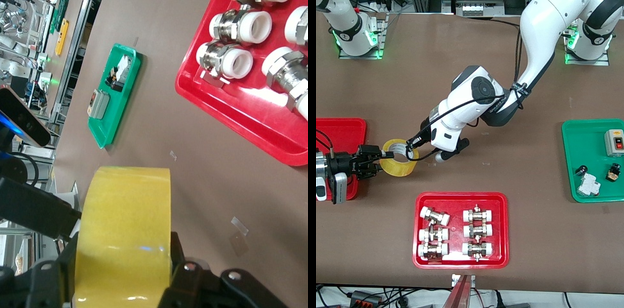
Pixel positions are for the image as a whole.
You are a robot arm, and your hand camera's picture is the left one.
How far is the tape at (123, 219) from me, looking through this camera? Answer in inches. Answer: 5.5 inches.
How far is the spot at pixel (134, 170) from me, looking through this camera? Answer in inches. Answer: 6.8 inches.
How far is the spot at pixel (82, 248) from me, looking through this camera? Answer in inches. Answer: 5.2 inches.
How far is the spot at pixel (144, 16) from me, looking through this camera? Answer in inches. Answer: 31.5 inches.
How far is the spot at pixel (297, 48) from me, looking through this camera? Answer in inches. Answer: 12.8 inches.
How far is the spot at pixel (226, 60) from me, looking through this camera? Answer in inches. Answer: 14.8 inches.
